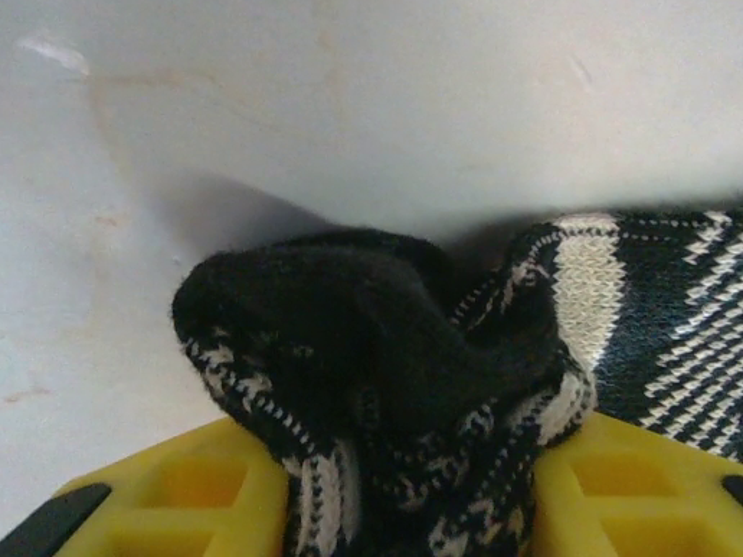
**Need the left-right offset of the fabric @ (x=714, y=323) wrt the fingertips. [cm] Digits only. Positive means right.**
+4.6

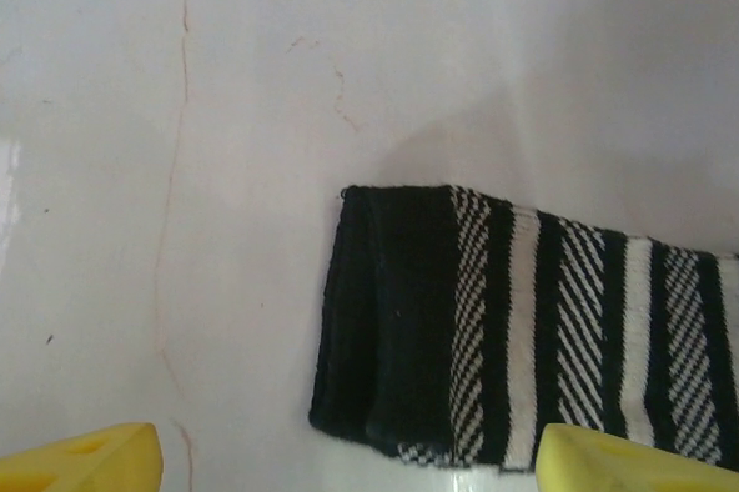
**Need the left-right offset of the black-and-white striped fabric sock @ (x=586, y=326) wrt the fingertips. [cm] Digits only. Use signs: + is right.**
+7.9

